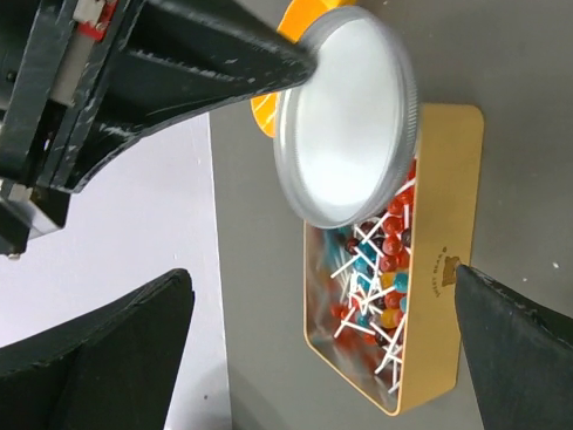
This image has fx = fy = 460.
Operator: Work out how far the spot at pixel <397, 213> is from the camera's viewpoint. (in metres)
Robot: About 0.314 metres.
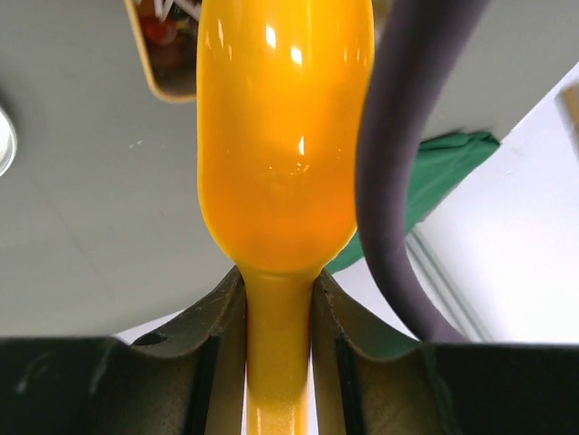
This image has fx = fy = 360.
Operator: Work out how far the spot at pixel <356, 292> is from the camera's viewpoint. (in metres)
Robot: About 0.614 metres.
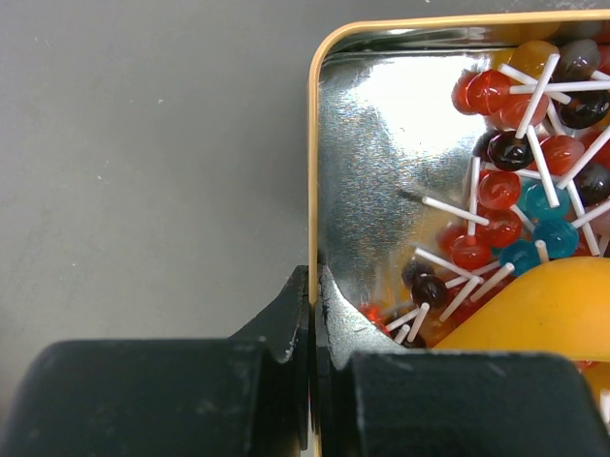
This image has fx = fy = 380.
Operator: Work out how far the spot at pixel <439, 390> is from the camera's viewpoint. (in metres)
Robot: About 0.031 metres.
